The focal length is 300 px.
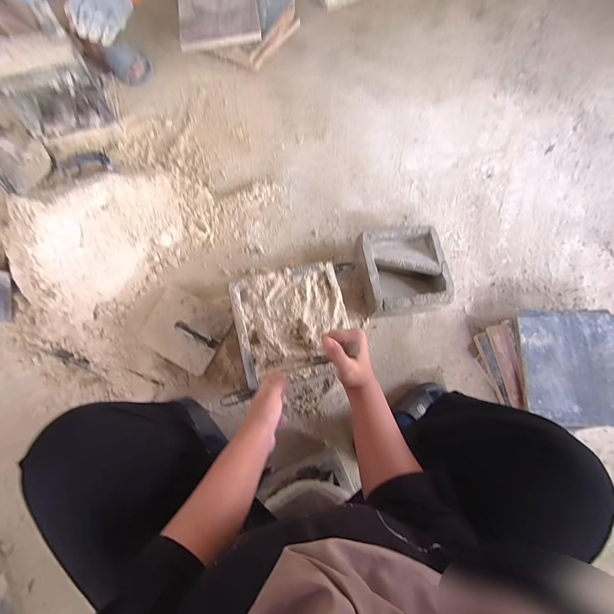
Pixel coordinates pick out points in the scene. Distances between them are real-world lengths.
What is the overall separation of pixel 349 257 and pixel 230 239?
328 mm

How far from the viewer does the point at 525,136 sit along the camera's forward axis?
0.90 metres

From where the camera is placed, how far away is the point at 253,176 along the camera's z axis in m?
0.90

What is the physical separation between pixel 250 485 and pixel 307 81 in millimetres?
1068

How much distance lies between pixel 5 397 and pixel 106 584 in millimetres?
632

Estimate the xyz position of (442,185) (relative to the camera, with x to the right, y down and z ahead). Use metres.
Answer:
(0.377, -0.339, 0.862)

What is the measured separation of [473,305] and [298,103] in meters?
0.77

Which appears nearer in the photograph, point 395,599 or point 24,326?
point 395,599

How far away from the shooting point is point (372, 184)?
0.87 metres

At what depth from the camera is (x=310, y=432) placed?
2.317 feet

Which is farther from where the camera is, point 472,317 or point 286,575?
point 472,317

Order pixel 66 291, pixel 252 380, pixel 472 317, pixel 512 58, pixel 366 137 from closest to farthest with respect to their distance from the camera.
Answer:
1. pixel 252 380
2. pixel 66 291
3. pixel 472 317
4. pixel 366 137
5. pixel 512 58

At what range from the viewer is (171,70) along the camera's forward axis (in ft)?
3.22

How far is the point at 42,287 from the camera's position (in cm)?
66.1

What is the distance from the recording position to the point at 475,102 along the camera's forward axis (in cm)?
91.4

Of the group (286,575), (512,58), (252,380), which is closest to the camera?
(286,575)

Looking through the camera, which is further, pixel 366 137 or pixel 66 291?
pixel 366 137

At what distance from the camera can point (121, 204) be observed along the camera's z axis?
72.3 centimetres

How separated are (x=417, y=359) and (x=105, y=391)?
2.507 feet

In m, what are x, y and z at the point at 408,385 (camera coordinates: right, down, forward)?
(0.249, 0.195, 0.737)

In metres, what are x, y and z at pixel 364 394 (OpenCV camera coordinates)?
(0.077, 0.119, 0.402)

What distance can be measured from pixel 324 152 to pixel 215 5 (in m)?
0.57

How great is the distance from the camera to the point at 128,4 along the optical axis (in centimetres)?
74.5
